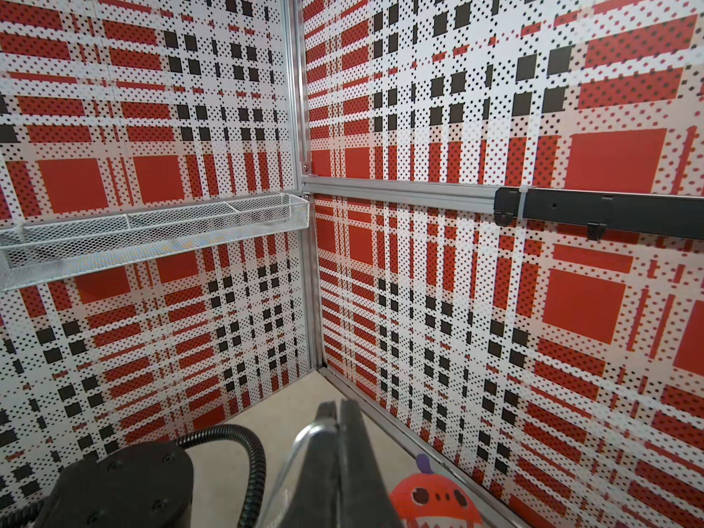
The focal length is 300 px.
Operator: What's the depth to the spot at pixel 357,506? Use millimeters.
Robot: about 61mm
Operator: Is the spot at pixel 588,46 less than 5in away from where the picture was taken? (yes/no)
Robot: no
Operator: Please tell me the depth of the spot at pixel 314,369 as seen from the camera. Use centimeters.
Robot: about 82.5cm
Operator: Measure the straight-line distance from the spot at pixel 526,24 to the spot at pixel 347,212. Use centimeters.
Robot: about 38.0cm
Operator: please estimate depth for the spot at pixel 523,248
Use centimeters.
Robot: about 39.2cm
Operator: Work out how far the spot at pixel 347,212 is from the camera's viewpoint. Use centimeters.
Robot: about 62.0cm
